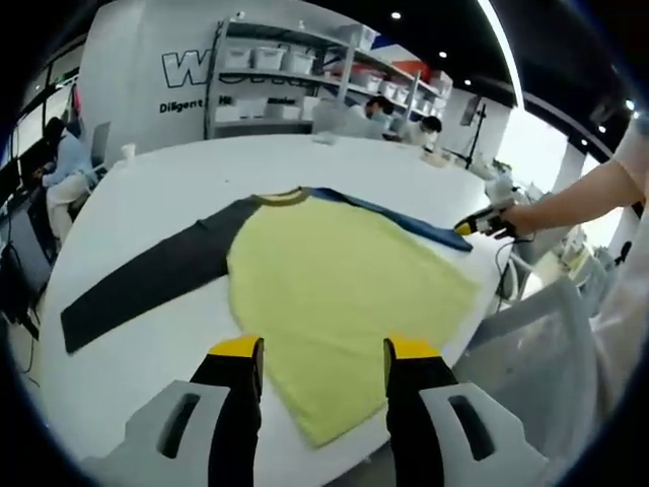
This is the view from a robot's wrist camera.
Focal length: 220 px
(1) Which one is more distant from the lens: the spot at pixel 268,358 or the spot at pixel 269,132?
Solution: The spot at pixel 269,132
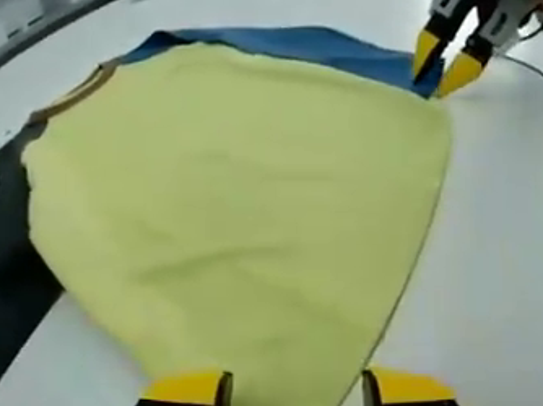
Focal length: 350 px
(2) Which one is more distant from the lens: the spot at pixel 125,309 or the spot at pixel 36,267?
Solution: The spot at pixel 36,267
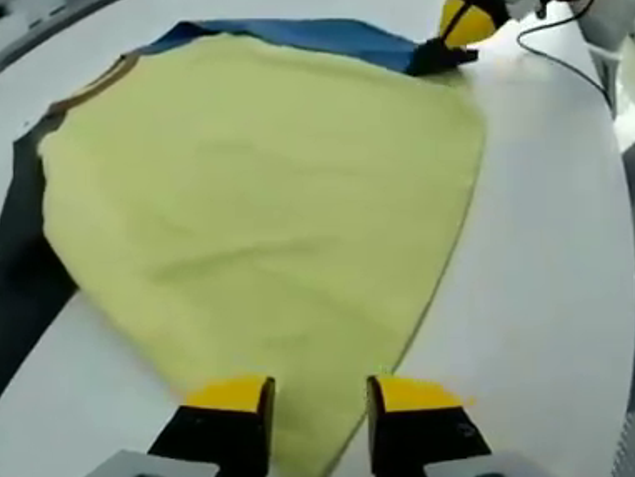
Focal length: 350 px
(3) Which one is more distant from the lens: the spot at pixel 174,95 or the spot at pixel 480,417?
Solution: The spot at pixel 174,95
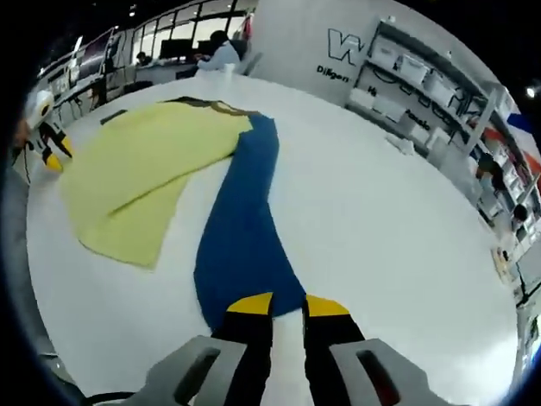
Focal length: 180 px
(4) Which one is more distant from the lens: the spot at pixel 330,97 or the spot at pixel 357,82?
Solution: The spot at pixel 330,97
